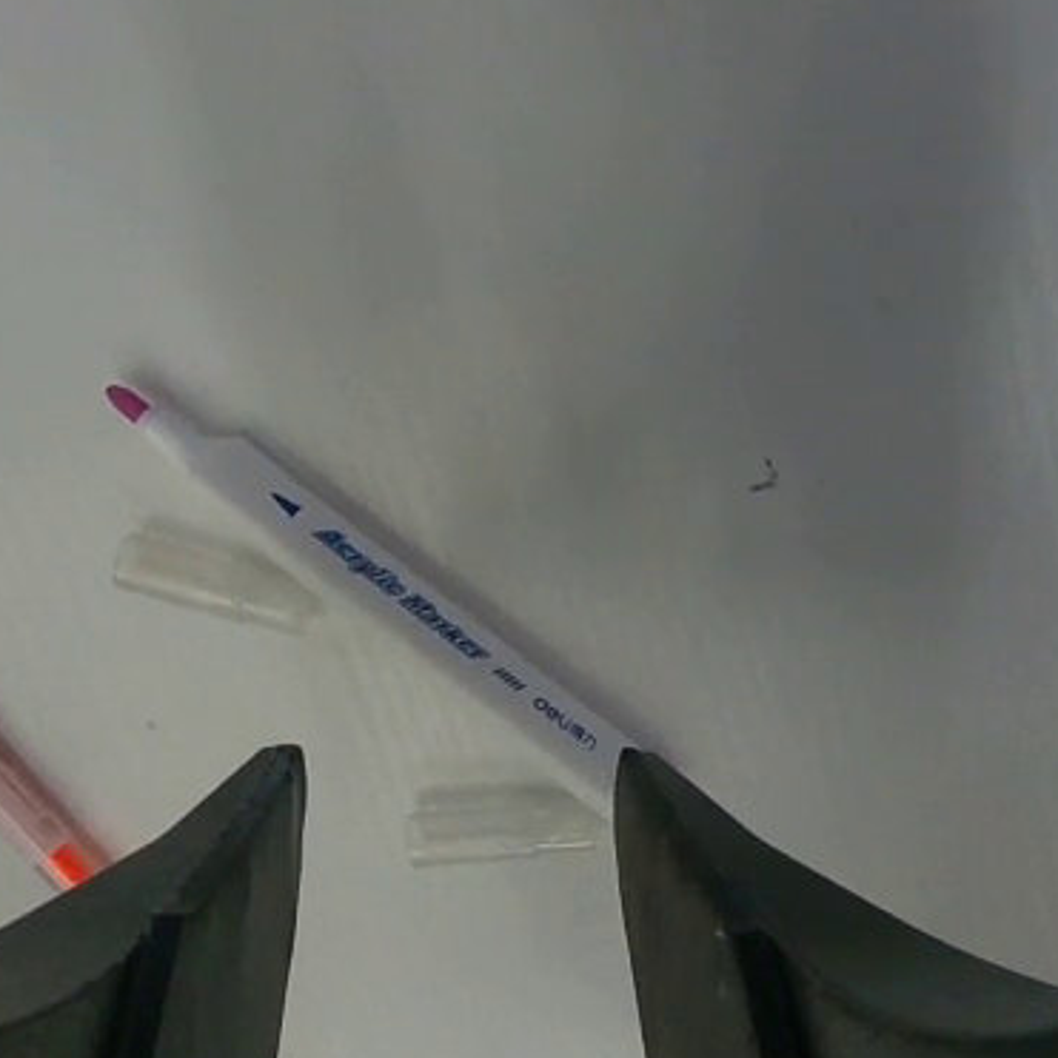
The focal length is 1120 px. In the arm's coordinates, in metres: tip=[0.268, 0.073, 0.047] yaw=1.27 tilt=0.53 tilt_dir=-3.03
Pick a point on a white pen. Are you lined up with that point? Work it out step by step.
White pen: pixel (557, 722)
Going straight down, the gripper lands at: (510, 665)
Offset right in the picture ≈ 0.008 m
Offset up in the picture ≈ -0.009 m
Picture right, in the arm's axes = (cos(yaw), sin(yaw)) = (cos(1.27), sin(1.27)) = (0.296, 0.955)
Picture up, in the arm's axes = (-sin(yaw), cos(yaw)) = (-0.955, 0.296)
Move = offset right × picture right + offset up × picture up = 0.008 × (0.296, 0.955) + (-0.009) × (-0.955, 0.296) = (0.011, 0.005) m
Goal = tip + move = (0.268, 0.073) + (0.011, 0.005) = (0.279, 0.078) m
Distance to move = √(0.011² + 0.005²) = 0.012 m
Lined up (within 0.02 m)? 0.012 < 0.02, so yes
